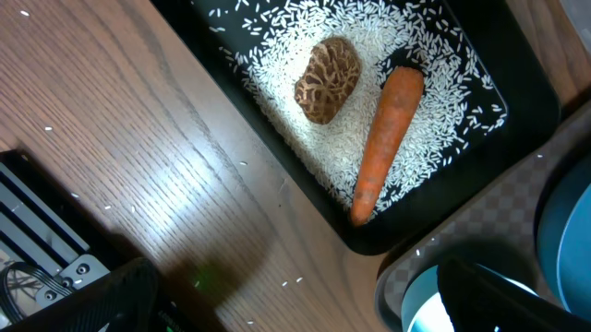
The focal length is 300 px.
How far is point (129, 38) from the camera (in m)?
0.234
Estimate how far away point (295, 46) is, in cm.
23.4
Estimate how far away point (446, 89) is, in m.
0.244
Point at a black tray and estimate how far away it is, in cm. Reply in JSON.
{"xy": [401, 225], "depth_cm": 25.0}
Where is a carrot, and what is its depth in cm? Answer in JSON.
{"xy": [403, 88], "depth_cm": 21.5}
